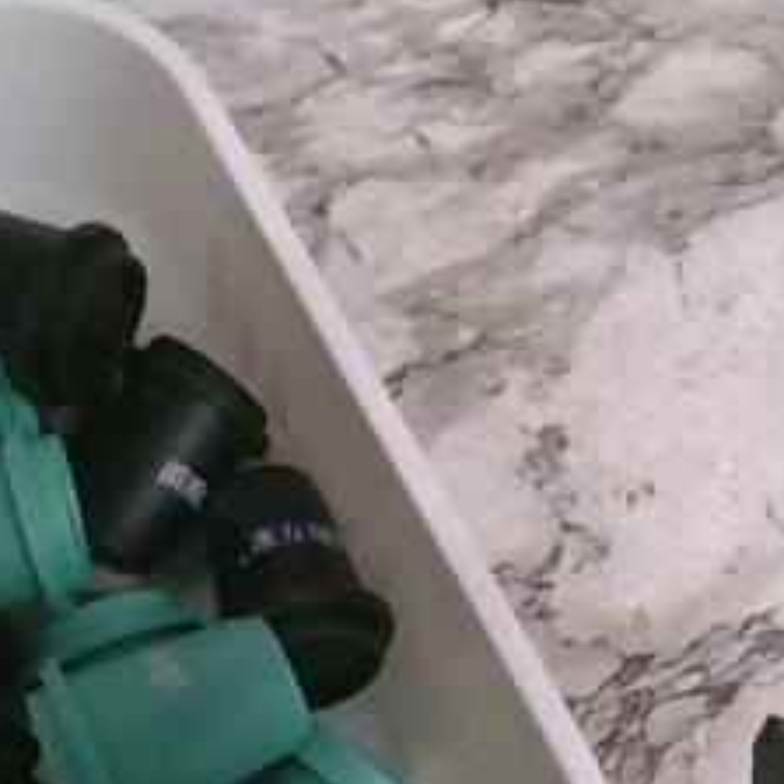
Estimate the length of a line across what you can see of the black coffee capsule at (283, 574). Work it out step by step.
Physical size ≈ 4.9 cm
Endpoints: (230, 484), (354, 695)
Size in pixels = √((354 − 230)² + (695 − 484)²) = 245 px
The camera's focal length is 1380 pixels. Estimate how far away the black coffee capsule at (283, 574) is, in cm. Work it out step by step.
Depth = focal length × physical size ÷ size in pixels = 1380 × 4.9 ÷ 245 = 27.6 cm
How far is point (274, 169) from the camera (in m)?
0.338
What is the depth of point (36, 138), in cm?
29.8
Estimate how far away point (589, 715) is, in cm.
28.6
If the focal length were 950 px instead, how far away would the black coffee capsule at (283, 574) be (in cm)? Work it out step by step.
Depth = focal length × physical size ÷ size in pixels = 950 × 4.9 ÷ 245 = 19.0 cm
